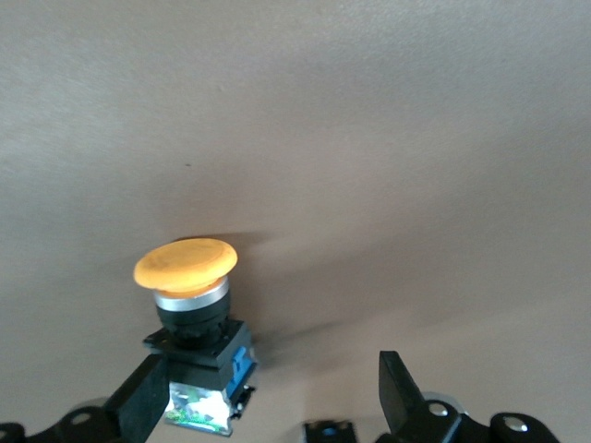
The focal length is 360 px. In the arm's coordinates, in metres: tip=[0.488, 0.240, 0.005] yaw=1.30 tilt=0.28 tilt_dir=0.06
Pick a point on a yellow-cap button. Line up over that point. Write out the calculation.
Yellow-cap button: at (190, 323)
Going straight down, the gripper lands at: (275, 342)
Gap right in the picture ≈ -0.031 m
Gap up in the picture ≈ 0.034 m
Picture right, in the arm's axes = (cos(yaw), sin(yaw)) = (cos(1.30), sin(1.30)) = (0.267, 0.964)
Picture up, in the arm's axes = (-sin(yaw), cos(yaw)) = (-0.964, 0.267)
Move = gap right × picture right + gap up × picture up = -0.031 × (0.267, 0.964) + 0.034 × (-0.964, 0.267) = (-0.041, -0.021) m
Target = tip + move = (0.488, 0.240) + (-0.041, -0.021) = (0.447, 0.219) m
Length of the move = √((-0.041)² + (-0.021)²) = 0.046 m
Lined up before moving (within 0.02 m)? 0.046 ≥ 0.02, so no
